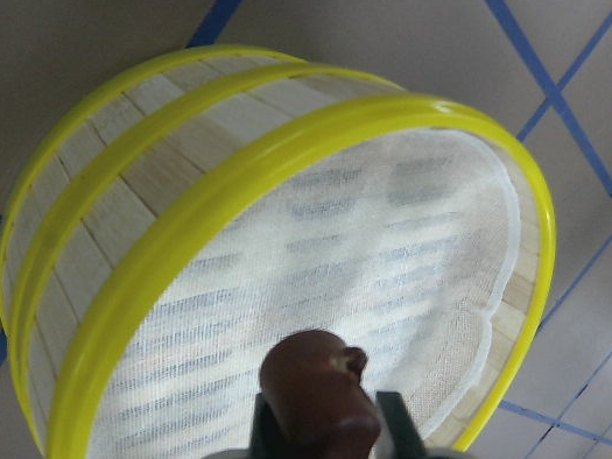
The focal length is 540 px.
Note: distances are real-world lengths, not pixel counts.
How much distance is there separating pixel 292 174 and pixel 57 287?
80 millimetres

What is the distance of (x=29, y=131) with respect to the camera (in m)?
0.218

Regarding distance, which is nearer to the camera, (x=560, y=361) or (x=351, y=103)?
(x=351, y=103)

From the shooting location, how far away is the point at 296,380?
0.134m

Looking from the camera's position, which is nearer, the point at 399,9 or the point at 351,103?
the point at 351,103

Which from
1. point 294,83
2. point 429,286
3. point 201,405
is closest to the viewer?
point 294,83

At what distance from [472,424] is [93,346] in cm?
21.7

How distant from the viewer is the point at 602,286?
1.981ft

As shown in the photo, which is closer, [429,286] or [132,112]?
[132,112]

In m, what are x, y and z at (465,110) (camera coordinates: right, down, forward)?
(0.052, -0.039, 0.179)

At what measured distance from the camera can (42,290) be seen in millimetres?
168

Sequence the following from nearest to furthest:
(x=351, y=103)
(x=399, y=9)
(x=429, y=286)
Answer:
(x=351, y=103) → (x=429, y=286) → (x=399, y=9)

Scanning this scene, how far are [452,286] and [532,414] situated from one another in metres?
0.495

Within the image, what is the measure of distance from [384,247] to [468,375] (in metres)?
0.100

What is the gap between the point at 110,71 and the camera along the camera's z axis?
0.224 m

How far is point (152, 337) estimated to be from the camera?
0.186 m

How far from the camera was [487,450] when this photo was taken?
2.159ft

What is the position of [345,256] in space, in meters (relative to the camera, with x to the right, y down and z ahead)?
(0.016, 0.011, 0.225)

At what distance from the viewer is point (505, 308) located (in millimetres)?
272

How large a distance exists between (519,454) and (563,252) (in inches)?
13.70

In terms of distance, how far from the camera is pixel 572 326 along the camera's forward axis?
61.4 cm

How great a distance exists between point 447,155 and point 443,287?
0.076m

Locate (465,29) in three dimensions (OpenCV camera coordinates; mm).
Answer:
(94, -117, 319)
